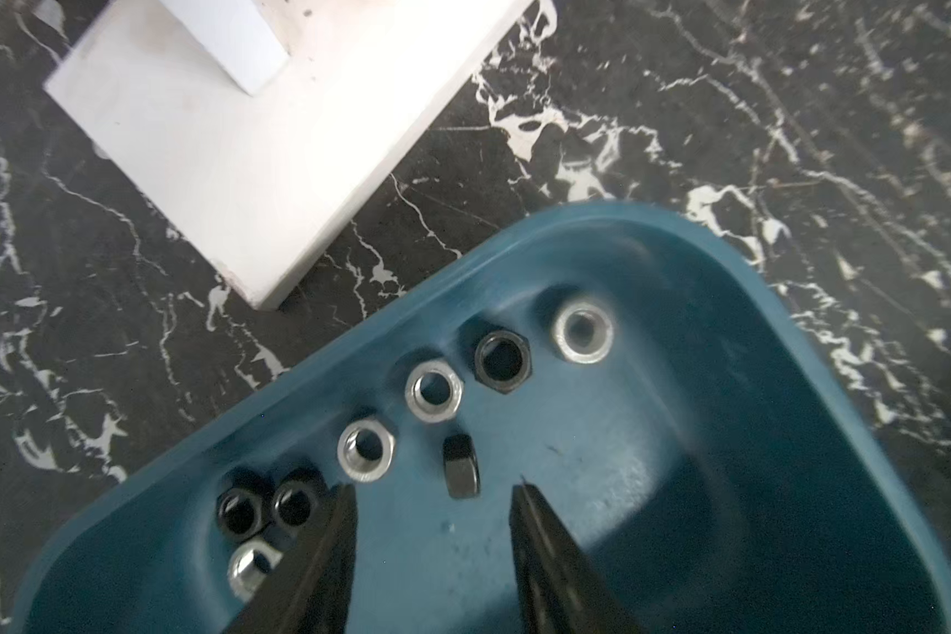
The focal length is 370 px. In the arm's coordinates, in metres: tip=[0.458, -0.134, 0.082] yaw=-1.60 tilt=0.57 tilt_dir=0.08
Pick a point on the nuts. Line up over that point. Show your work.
Nuts: pixel (433, 389)
Where the gripper would land: (447, 441)
Error right in the picture ≈ -0.006 m
Error up in the picture ≈ 0.017 m
Picture right, in the arm's axes = (cos(yaw), sin(yaw)) = (cos(-1.60), sin(-1.60)) = (-0.029, -1.000)
Picture up, in the arm's axes = (-sin(yaw), cos(yaw)) = (1.000, -0.029)
Move = error right × picture right + error up × picture up = -0.006 × (-0.029, -1.000) + 0.017 × (1.000, -0.029) = (0.017, 0.006) m
Target = tip + move = (0.458, -0.134) + (0.017, 0.006) = (0.475, -0.128) m
Length of the move = √(0.017² + 0.006²) = 0.018 m
Lined up to begin with (within 0.02 m)? 0.018 < 0.02, so yes
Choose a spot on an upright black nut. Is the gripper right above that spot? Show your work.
Upright black nut: pixel (460, 467)
Where the gripper would land: (447, 441)
Error right in the picture ≈ 0.005 m
Error up in the picture ≈ -0.008 m
Picture right, in the arm's axes = (cos(yaw), sin(yaw)) = (cos(-1.60), sin(-1.60)) = (-0.029, -1.000)
Picture up, in the arm's axes = (-sin(yaw), cos(yaw)) = (1.000, -0.029)
Move = error right × picture right + error up × picture up = 0.005 × (-0.029, -1.000) + (-0.008) × (1.000, -0.029) = (-0.008, -0.005) m
Target = tip + move = (0.458, -0.134) + (-0.008, -0.005) = (0.450, -0.139) m
Length of the move = √((-0.008)² + (-0.005)²) = 0.009 m
Lined up (within 0.02 m)? 0.009 < 0.02, so yes
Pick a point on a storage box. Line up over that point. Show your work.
Storage box: pixel (745, 274)
Where the gripper would land: (447, 441)
Error right in the picture ≈ 0.080 m
Error up in the picture ≈ 0.053 m
Picture right, in the arm's axes = (cos(yaw), sin(yaw)) = (cos(-1.60), sin(-1.60)) = (-0.029, -1.000)
Picture up, in the arm's axes = (-sin(yaw), cos(yaw)) = (1.000, -0.029)
Move = error right × picture right + error up × picture up = 0.080 × (-0.029, -1.000) + 0.053 × (1.000, -0.029) = (0.051, -0.082) m
Target = tip + move = (0.458, -0.134) + (0.051, -0.082) = (0.509, -0.216) m
Length of the move = √(0.051² + (-0.082)²) = 0.097 m
Lined up to begin with (within 0.02 m)? 0.097 ≥ 0.02, so no
